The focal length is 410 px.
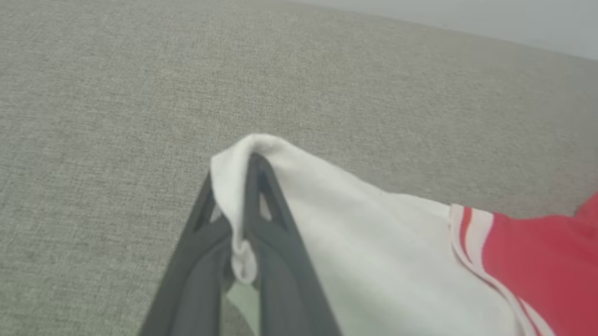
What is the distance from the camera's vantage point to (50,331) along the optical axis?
0.450 feet

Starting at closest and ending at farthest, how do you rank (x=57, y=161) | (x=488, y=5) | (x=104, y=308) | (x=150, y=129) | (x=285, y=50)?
1. (x=104, y=308)
2. (x=57, y=161)
3. (x=150, y=129)
4. (x=285, y=50)
5. (x=488, y=5)

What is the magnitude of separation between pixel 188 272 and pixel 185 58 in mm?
225

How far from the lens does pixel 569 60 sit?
428 mm

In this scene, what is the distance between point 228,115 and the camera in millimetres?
232

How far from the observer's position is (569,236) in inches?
8.56

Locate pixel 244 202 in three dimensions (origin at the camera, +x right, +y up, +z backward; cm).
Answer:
(-1.1, -0.7, -8.5)

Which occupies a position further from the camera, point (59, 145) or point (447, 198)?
point (447, 198)

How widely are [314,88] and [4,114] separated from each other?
18.2cm

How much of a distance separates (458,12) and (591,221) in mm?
451

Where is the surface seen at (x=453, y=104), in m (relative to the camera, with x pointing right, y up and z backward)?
(0.107, 0.045, -0.294)

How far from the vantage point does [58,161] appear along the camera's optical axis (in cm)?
18.2

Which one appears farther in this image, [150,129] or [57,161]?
[150,129]

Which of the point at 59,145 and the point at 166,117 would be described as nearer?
the point at 59,145

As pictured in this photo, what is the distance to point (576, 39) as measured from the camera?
2.085ft

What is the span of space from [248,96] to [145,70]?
67 millimetres

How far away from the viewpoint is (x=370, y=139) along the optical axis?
0.802 ft

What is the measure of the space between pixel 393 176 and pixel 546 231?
0.080 metres

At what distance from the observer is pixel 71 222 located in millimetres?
164

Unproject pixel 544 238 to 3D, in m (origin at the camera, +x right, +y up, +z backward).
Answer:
(0.121, -0.035, -0.216)

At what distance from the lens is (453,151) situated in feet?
0.833

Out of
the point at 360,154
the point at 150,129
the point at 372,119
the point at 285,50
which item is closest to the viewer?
the point at 150,129

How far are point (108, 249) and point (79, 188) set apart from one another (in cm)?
3.5
